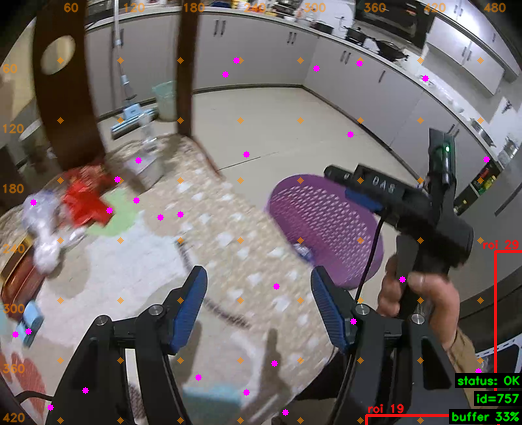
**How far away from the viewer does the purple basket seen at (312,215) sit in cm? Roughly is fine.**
42 centimeters

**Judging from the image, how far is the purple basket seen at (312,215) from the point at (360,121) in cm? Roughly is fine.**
177 centimeters

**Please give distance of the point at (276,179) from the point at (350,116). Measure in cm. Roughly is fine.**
140 centimeters

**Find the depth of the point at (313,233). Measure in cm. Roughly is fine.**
45 centimeters

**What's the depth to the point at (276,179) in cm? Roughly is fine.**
95 centimeters

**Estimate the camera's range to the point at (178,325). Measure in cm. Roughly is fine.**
6 centimeters

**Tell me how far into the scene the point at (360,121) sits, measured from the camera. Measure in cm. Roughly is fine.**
164 centimeters

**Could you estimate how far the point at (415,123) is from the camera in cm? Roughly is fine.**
117 centimeters

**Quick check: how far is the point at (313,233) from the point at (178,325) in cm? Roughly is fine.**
42 centimeters

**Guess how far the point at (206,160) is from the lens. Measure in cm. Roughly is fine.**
29 centimeters

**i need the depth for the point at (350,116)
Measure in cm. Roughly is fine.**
169 centimeters

